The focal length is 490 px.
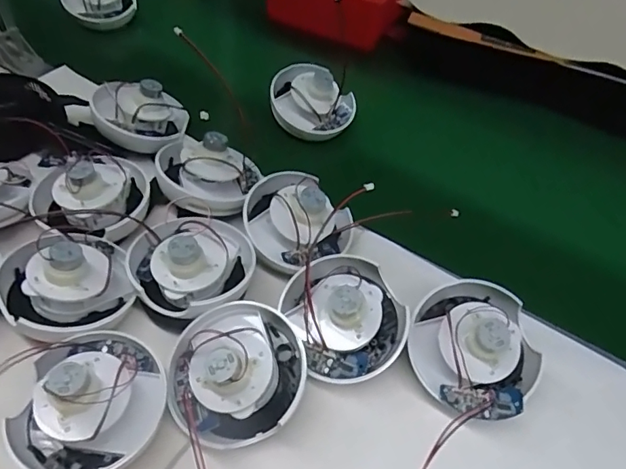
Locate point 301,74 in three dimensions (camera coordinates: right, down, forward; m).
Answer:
(-0.014, -0.194, 0.597)

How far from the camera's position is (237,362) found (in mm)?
342

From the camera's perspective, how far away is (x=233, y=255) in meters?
0.45

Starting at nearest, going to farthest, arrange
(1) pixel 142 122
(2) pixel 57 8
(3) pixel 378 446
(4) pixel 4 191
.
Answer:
1. (3) pixel 378 446
2. (4) pixel 4 191
3. (1) pixel 142 122
4. (2) pixel 57 8

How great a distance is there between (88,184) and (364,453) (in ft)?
1.07

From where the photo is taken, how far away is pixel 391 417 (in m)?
0.38

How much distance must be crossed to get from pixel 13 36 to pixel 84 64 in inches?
6.30

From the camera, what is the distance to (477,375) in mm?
382

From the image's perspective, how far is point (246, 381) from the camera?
355 mm

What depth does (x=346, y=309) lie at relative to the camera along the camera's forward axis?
375mm

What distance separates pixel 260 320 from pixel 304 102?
0.30 meters

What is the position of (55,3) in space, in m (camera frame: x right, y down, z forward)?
(-0.351, -0.316, 0.672)

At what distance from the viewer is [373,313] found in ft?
1.31

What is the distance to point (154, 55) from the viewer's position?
77.3 cm

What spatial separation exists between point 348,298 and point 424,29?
1.616ft

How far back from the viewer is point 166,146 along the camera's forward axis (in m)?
0.51

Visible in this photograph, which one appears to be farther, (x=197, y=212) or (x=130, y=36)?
(x=130, y=36)

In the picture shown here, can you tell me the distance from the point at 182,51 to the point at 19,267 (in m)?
0.47

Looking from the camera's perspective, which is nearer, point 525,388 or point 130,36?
point 525,388

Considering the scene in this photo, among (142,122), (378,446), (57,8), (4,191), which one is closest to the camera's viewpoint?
(378,446)

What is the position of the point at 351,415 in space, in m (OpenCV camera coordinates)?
(0.030, 0.141, 0.383)

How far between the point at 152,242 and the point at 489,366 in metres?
0.30

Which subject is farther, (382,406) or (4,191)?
(4,191)
